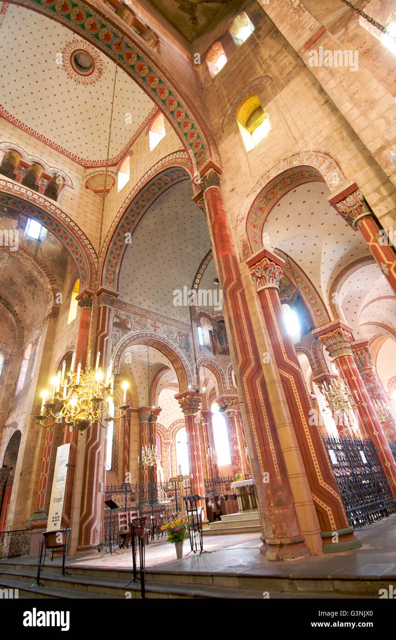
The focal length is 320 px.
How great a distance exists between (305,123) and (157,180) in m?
6.01

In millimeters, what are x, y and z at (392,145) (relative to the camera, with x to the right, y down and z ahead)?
(2609, -2335, 4316)

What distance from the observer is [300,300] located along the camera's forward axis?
1341 cm

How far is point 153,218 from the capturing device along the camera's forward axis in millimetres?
12477

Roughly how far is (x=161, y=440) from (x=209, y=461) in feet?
28.7

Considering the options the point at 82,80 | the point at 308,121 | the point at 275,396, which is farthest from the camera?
the point at 82,80

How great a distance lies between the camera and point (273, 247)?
803cm

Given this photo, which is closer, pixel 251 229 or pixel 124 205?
pixel 251 229

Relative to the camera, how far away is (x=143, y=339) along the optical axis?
517 inches

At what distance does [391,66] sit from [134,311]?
1052 centimetres

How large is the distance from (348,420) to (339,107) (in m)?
8.64

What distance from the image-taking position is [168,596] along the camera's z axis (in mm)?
3539

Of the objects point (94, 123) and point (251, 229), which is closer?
point (251, 229)

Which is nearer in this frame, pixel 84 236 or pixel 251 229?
pixel 251 229

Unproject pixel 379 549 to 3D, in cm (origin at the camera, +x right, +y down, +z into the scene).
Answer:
(222, 280, 394)

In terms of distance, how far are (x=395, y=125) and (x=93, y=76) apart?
1276cm

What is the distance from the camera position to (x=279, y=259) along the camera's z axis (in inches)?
260

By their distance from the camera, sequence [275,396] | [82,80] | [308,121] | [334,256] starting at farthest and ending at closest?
[82,80]
[334,256]
[308,121]
[275,396]

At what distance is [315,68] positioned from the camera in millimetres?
5551

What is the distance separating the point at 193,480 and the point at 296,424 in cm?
866

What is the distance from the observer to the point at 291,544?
4.30m

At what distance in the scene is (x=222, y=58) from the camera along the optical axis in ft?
34.7

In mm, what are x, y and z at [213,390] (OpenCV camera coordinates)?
(1053, 4754, 21672)
